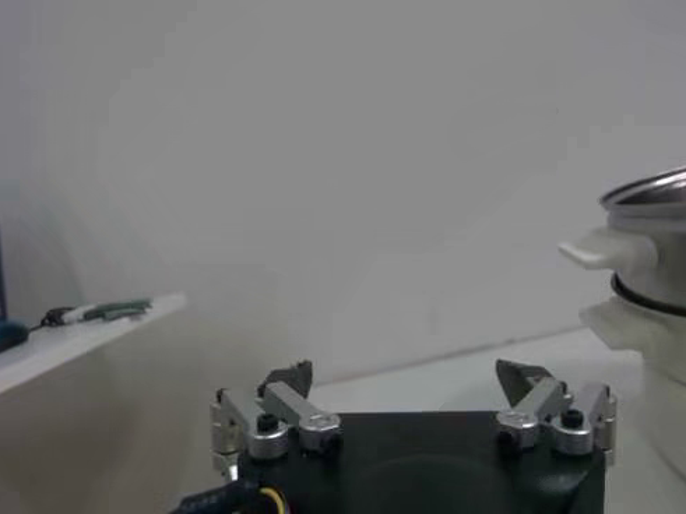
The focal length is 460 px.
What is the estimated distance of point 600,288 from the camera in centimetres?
65.8

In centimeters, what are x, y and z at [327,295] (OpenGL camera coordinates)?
(-2.2, -6.1, -73.4)

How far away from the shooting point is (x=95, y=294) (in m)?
0.802

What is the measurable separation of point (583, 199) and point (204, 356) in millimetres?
649

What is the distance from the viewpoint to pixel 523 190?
2.148 feet

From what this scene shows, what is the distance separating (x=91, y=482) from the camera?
33.98 inches

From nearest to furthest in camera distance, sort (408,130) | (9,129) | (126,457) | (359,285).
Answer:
(408,130), (359,285), (9,129), (126,457)

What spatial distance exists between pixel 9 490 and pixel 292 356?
613mm

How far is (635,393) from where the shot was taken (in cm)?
46.2

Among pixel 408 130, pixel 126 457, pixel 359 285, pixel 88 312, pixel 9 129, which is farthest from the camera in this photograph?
pixel 126 457

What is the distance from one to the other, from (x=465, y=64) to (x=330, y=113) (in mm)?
207

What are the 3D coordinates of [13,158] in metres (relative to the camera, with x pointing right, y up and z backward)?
(-0.534, 0.160, -0.790)

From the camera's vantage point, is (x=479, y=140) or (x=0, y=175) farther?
(x=0, y=175)

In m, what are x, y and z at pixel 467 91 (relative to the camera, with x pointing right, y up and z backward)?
(0.179, 0.237, -0.646)

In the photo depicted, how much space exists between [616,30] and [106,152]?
0.779 m

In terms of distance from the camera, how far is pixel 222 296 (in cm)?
76.4

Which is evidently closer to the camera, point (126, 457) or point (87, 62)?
point (87, 62)

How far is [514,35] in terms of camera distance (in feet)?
2.043

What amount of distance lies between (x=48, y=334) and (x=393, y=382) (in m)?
0.444

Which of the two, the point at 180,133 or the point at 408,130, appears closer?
the point at 408,130

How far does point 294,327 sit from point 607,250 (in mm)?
535

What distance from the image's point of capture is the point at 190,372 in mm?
796

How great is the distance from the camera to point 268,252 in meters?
0.739
